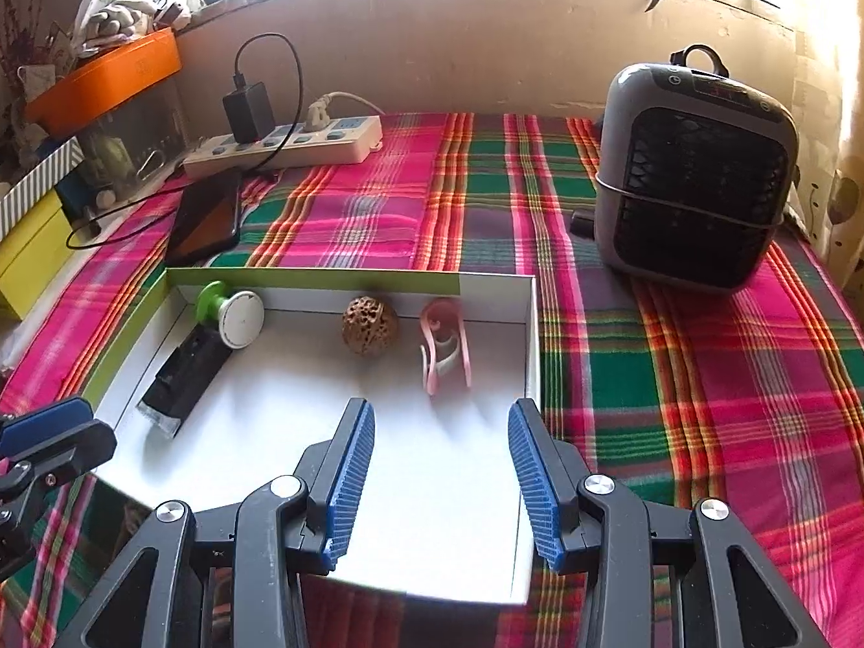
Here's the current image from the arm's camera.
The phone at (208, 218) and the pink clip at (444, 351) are 10.7 inches apart.
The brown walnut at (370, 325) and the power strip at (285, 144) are 11.6 inches apart.
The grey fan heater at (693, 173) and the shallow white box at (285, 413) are 9.7 inches apart.
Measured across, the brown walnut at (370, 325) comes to 1.1 inches.
